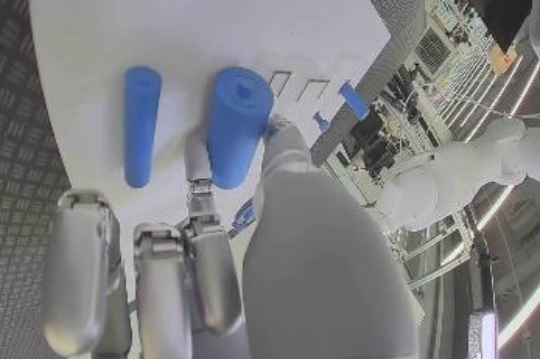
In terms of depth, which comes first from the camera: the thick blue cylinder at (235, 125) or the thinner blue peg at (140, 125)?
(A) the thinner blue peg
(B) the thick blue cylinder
(A) the thinner blue peg
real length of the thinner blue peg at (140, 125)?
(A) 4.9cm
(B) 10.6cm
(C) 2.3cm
(A) 4.9cm
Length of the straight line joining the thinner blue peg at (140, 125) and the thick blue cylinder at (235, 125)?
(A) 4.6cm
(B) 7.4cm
(A) 4.6cm
